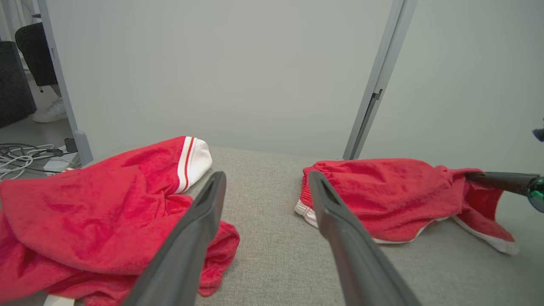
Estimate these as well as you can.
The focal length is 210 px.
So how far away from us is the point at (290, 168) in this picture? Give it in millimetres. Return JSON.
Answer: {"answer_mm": 400}
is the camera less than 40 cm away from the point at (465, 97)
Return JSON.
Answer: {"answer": false}
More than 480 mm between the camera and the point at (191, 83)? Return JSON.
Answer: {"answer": true}
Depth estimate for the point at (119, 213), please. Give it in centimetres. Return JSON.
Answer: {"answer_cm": 20.0}
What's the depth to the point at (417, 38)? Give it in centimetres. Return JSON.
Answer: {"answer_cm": 61.1}
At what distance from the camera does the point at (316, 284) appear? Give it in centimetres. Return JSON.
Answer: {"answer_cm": 20.1}
